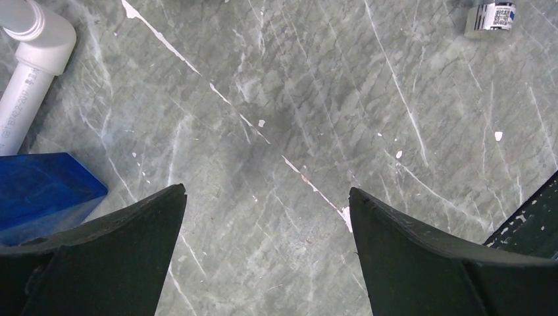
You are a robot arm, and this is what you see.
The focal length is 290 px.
The white pipe at (29, 81) would linger in the frame longest under a pan in which direction, left or right? -> Left.
Would the left arm have the shorter reach to the white pipe at (29, 81), if arms stood at the photo's left and right edges? -> Yes.
Which side of the photo, bottom or top, should a crop start from so that the white pipe at (29, 81) disappears before the blue bottle at (52, 193)? -> Top.
Is the blue bottle at (52, 193) closest to the right or left edge of the photo? -> Left.
